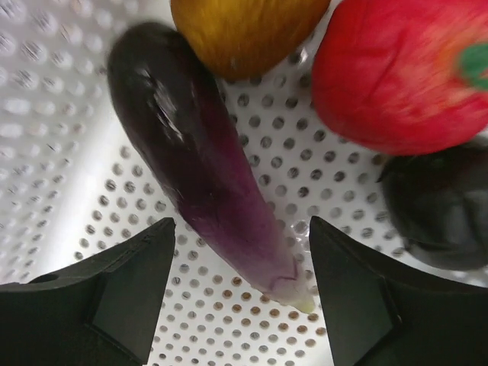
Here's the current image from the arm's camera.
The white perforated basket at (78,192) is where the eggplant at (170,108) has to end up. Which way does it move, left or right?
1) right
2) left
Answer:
2
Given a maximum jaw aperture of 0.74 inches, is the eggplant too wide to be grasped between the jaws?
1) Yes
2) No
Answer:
1
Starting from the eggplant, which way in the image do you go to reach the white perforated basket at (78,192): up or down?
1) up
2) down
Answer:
2
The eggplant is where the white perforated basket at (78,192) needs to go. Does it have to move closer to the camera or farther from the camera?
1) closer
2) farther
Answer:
1
